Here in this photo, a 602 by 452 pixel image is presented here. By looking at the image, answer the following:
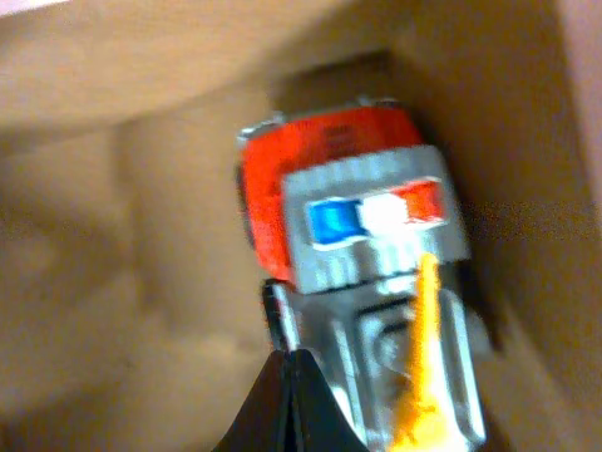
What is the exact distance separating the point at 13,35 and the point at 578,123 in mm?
104

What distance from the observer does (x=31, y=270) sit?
0.154 m

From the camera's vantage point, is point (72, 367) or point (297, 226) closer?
point (297, 226)

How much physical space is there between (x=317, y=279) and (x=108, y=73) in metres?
0.075

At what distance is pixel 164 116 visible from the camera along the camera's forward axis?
0.152 meters

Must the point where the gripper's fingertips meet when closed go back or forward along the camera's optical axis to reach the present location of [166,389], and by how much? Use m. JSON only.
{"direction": "forward", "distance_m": 0.066}

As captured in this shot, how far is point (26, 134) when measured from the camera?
13.2cm

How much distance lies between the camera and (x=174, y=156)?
0.154m

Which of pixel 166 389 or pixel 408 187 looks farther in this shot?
pixel 166 389

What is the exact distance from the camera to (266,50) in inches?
4.69

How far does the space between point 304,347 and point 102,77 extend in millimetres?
86

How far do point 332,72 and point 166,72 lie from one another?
67mm

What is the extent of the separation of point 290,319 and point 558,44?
0.252 ft

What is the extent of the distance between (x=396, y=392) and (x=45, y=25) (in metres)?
0.101

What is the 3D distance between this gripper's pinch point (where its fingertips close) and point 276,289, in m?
0.020

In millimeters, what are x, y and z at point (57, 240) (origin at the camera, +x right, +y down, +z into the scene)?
(-93, 6, 153)

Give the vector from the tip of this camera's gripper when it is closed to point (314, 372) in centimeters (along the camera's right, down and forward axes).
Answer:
(0.5, -0.5, -1.4)

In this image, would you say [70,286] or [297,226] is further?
[70,286]

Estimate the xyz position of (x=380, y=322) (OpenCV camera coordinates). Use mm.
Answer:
(17, 21, 88)

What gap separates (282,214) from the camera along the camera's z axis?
0.307 feet

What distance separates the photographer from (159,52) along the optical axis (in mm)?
100

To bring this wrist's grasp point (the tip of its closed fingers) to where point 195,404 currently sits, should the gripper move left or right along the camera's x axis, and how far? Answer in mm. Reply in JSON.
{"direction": "left", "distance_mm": 41}

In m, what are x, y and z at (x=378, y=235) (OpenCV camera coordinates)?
(0.016, 0.002, 0.086)

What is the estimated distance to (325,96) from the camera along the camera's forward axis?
0.156 metres

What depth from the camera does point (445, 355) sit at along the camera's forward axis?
0.301 ft
